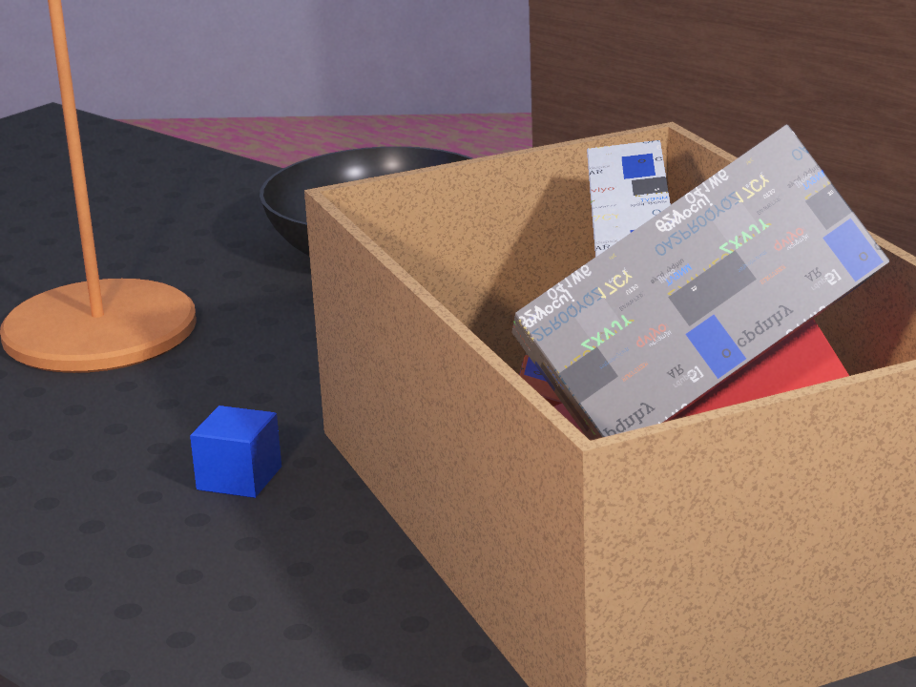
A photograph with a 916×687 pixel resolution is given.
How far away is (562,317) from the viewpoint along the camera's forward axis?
927 millimetres

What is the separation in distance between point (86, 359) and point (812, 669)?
597 millimetres

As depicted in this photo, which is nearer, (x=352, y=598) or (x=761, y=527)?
(x=761, y=527)

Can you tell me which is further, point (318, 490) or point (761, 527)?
point (318, 490)

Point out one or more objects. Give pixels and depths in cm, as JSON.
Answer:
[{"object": "block", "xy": [236, 451], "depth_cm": 112.0}]

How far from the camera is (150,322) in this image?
134.5cm

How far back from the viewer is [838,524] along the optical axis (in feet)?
2.939

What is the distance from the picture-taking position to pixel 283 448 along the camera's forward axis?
3.899ft

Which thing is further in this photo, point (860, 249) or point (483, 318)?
point (483, 318)

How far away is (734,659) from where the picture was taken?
90.2 cm

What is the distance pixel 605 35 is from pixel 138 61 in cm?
196.9

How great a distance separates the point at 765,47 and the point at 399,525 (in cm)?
102.3

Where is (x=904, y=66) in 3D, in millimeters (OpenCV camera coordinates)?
(450, -280, 1848)

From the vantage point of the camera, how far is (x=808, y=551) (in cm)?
89.5

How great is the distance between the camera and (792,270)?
930mm

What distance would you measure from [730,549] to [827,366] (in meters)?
0.148

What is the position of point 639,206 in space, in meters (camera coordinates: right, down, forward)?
(0.107, -0.080, 1.077)

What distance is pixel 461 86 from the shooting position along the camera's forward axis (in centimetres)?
382.7
